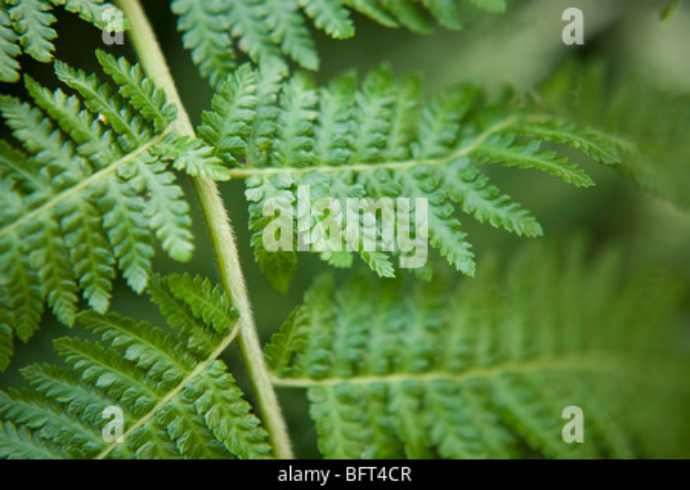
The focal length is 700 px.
Check whether the width of the fern leaflet at <377, 163> is under 10 centimeters. True or false?

true

How far does the fern leaflet at <377, 163> lie from the point of view of this shot, in centimeters? A rough figure will do.

16 centimeters

